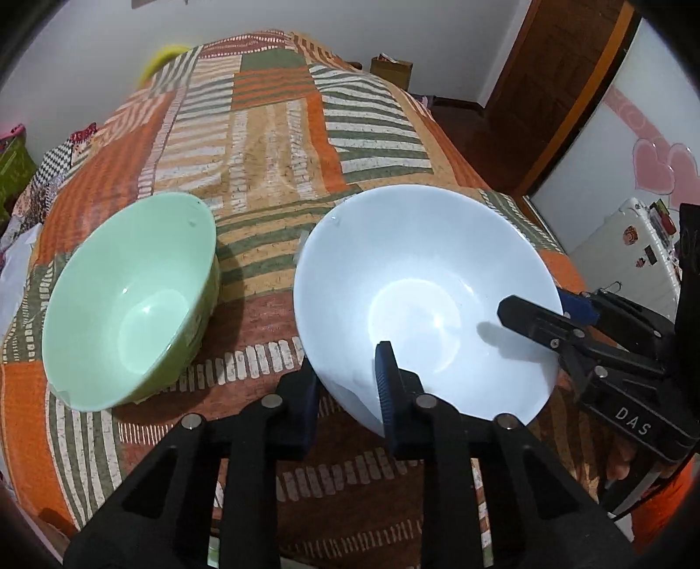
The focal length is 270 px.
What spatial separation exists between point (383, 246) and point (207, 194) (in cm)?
17.0

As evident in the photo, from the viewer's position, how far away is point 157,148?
218 millimetres

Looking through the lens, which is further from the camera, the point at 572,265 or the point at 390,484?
the point at 572,265

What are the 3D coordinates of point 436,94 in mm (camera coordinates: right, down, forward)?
(634, -1389, 1553)

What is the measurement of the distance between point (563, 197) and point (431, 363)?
49.09 inches

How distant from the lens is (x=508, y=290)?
0.150 meters

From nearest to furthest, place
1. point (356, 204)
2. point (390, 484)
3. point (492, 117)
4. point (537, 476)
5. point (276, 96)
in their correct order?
point (537, 476) < point (390, 484) < point (356, 204) < point (276, 96) < point (492, 117)

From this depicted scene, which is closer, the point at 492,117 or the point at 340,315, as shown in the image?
the point at 340,315

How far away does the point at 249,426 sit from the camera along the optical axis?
0.065 metres

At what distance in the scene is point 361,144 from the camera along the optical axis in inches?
10.42

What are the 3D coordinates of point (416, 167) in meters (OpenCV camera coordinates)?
(0.074, -0.130, 0.279)

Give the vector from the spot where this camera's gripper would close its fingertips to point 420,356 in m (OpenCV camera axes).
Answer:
(0.041, 0.008, 0.018)

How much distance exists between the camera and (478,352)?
0.148m

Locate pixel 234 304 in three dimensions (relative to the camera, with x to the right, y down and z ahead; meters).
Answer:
(-0.068, 0.013, 0.147)

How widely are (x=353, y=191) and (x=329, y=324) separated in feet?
0.460

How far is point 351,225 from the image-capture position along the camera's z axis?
144mm

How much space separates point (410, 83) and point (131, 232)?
75.32 inches

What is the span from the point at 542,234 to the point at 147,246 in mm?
366

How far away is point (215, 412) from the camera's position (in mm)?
114

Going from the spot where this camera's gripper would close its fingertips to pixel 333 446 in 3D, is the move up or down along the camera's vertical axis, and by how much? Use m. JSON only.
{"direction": "down", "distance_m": 0.045}

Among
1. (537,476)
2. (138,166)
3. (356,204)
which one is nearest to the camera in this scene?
(537,476)

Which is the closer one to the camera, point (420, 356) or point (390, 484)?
point (390, 484)

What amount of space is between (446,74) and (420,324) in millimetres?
2036

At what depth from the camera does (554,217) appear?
0.967 metres

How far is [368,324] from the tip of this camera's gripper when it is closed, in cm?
2.6

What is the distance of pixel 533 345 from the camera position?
125 millimetres

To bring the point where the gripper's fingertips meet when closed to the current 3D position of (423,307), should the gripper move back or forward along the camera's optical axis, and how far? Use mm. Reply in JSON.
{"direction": "forward", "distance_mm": 33}
